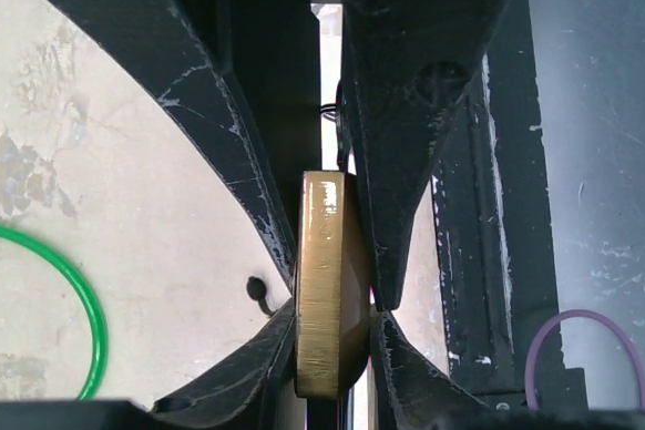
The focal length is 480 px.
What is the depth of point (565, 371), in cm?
45.4
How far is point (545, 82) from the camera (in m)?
0.467
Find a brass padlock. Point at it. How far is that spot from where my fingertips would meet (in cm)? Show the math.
Where the fingertips would meet: at (338, 310), depth ≈ 14.8 cm
Brass padlock: at (330, 284), depth ≈ 9.5 cm
Ahead = object depth - fingertip depth = 9.5 - 14.8 = -5.3 cm
Right of the fingertips ≈ 0.1 cm
Down from the fingertips ≈ -1.4 cm
Distance = sqrt(ahead^2 + right^2 + down^2) = sqrt((-5.3)^2 + 0.1^2 + (-1.4)^2) = 5.5 cm
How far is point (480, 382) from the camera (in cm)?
46.0
